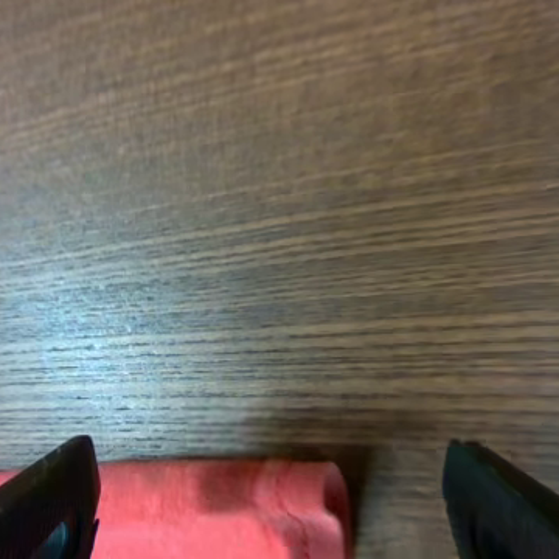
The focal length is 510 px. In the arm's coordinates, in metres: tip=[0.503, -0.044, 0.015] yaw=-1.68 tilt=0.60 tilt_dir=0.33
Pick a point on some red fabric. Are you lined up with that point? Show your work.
Red fabric: at (202, 510)
Going straight down, the gripper lands at: (311, 437)
Error right in the picture ≈ -0.026 m
Error up in the picture ≈ -0.019 m
Picture right, in the arm's axes = (cos(yaw), sin(yaw)) = (cos(-1.68), sin(-1.68)) = (-0.109, -0.994)
Picture up, in the arm's axes = (-sin(yaw), cos(yaw)) = (0.994, -0.109)
Move = error right · picture right + error up · picture up = -0.026 · (-0.109, -0.994) + (-0.019) · (0.994, -0.109) = (-0.016, 0.028) m
New position = tip + move = (0.503, -0.044) + (-0.016, 0.028) = (0.487, -0.016) m
Distance to move = √((-0.016)² + 0.028²) = 0.032 m
Lined up (within 0.02 m)? 0.032 ≥ 0.02, so no
